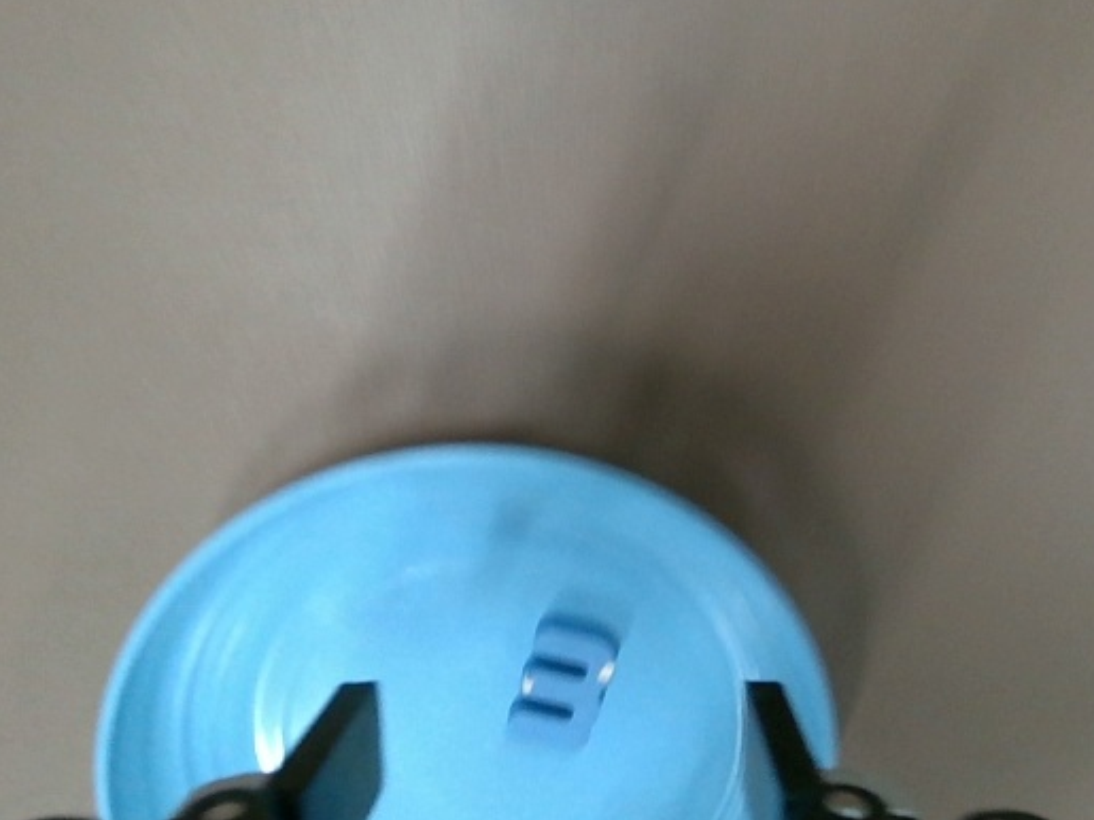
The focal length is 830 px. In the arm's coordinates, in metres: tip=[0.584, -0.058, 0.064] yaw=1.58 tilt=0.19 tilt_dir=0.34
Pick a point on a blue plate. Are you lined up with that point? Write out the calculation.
Blue plate: pixel (561, 629)
Spot straight below the gripper: (561, 572)
Gap right in the picture ≈ 0.000 m
Gap up in the picture ≈ -0.017 m
Picture right, in the arm's axes = (cos(yaw), sin(yaw)) = (cos(1.58), sin(1.58)) = (-0.009, 1.000)
Picture up, in the arm's axes = (-sin(yaw), cos(yaw)) = (-1.000, -0.009)
Move = gap right × picture right + gap up × picture up = 0.000 × (-0.009, 1.000) + (-0.017) × (-1.000, -0.009) = (0.017, 0.000) m
Goal = tip + move = (0.584, -0.058) + (0.017, 0.000) = (0.601, -0.058) m
Length of the move = √(0.017² + 0.000²) = 0.017 m
Lined up (within 0.02 m)? 0.017 < 0.02, so yes
